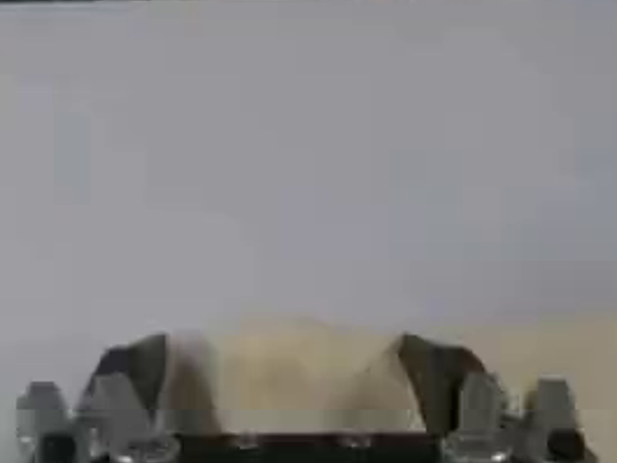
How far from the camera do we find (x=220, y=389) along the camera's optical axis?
0.225 metres

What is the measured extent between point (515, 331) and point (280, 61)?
0.181m

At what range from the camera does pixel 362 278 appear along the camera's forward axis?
0.868ft

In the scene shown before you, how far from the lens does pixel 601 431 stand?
0.227 meters

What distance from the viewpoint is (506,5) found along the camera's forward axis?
0.430 metres

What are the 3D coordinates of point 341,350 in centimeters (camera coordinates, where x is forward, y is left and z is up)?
(24.0, -0.9, -3.6)

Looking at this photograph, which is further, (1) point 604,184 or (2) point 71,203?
(1) point 604,184

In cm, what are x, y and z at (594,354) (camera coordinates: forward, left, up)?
(24.8, -8.8, -3.7)

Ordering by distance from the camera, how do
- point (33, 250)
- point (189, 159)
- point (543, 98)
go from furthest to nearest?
point (543, 98)
point (189, 159)
point (33, 250)

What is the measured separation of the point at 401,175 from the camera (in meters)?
0.309

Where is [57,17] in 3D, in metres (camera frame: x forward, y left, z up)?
(0.388, 0.132, 0.113)

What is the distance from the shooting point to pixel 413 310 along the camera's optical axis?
256mm

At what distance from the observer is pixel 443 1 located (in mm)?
430

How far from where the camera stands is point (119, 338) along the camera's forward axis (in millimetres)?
237

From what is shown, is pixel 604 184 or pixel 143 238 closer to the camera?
pixel 143 238

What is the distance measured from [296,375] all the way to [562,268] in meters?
0.106

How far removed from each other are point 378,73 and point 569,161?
9.6cm

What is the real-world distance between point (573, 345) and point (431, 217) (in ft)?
0.226

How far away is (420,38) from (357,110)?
3.11 inches

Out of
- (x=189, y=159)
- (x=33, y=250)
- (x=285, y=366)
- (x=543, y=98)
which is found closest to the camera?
(x=285, y=366)

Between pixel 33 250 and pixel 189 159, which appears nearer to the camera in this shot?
pixel 33 250

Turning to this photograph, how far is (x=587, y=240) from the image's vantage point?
288 millimetres

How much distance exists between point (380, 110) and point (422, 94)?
0.026 m
